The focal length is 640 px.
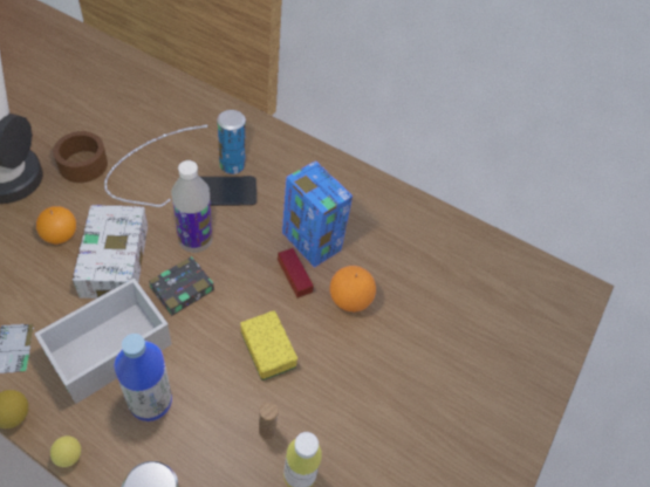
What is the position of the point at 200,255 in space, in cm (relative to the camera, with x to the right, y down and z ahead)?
(-23.2, 2.2, 116.9)

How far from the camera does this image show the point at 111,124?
4.405ft

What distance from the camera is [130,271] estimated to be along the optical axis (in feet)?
3.50

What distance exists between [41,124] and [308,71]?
1351 millimetres

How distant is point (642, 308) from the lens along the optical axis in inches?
78.19

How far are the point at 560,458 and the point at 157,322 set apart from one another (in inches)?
45.93

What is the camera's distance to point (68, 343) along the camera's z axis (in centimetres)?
103.7

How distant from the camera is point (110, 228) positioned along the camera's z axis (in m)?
1.11

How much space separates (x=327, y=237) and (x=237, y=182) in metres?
0.26

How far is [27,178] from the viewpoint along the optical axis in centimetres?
119.0

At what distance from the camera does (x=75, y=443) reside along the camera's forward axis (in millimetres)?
916

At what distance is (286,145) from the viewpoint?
4.449 feet

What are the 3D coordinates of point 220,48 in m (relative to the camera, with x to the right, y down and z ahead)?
(-0.363, -0.675, 2.166)

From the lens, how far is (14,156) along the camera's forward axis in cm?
113.1

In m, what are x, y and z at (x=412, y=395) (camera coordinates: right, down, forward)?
(0.141, 0.246, 1.054)

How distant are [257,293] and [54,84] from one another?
714 millimetres

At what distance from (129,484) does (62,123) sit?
32.50 inches
